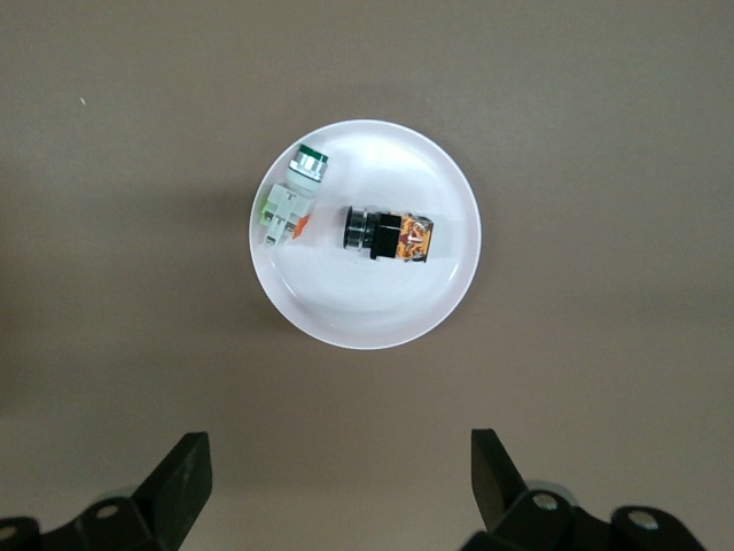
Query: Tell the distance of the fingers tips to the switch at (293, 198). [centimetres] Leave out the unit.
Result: 21
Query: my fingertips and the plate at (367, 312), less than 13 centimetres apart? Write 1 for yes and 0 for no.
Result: 0
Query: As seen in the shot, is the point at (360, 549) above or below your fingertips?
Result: below
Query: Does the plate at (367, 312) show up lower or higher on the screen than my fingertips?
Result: higher
